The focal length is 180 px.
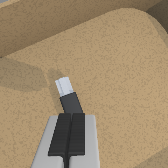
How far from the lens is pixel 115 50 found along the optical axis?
0.555 feet

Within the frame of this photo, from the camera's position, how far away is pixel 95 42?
16.9 cm

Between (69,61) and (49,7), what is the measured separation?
0.051 m

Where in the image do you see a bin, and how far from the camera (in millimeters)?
(106,71), 164 millimeters

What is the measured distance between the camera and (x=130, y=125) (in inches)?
6.12

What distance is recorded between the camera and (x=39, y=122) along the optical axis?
0.150 meters

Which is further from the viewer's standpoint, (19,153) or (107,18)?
(107,18)

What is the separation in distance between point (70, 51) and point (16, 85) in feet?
0.186

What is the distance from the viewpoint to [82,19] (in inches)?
6.50

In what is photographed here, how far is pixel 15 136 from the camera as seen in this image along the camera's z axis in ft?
0.481

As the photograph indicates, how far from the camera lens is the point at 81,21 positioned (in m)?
0.168

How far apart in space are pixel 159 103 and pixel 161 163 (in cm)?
5.2

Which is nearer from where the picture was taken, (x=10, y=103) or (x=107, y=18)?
(x=10, y=103)

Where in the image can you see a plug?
(68, 96)

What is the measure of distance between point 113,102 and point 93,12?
0.280 ft

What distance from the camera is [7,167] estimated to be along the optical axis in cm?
14.1

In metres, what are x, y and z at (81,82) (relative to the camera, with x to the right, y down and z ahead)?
(-0.002, -0.001, 0.160)

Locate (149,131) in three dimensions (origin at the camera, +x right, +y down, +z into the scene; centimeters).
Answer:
(5.8, 4.2, 15.6)
